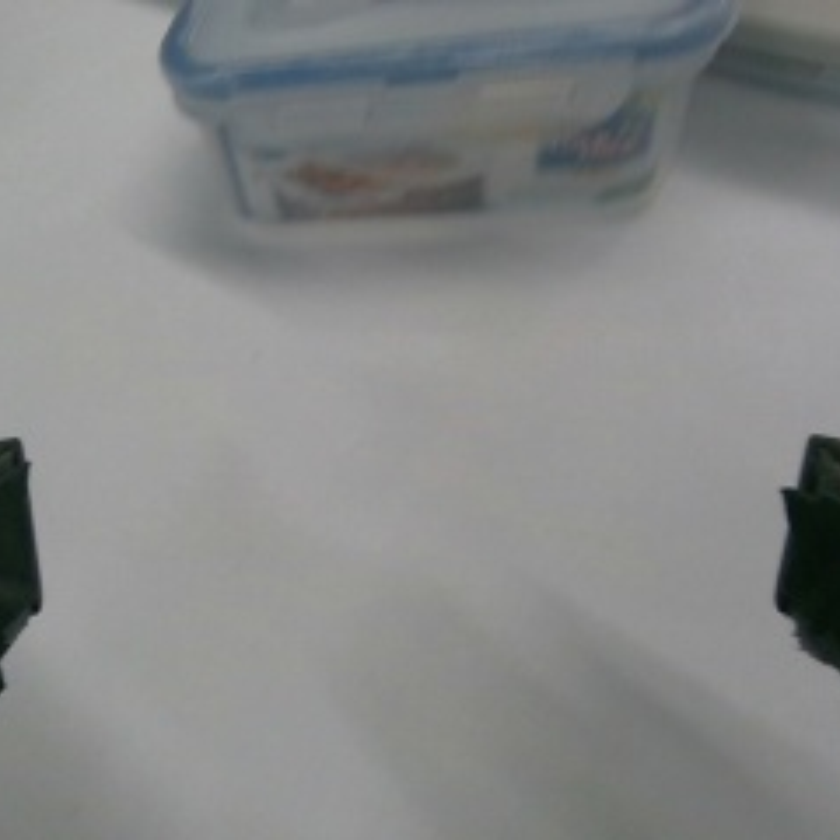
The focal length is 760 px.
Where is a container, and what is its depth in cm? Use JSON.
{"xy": [446, 106], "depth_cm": 16.3}
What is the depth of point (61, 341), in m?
0.201
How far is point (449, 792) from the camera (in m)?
0.123
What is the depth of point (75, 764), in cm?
13.6
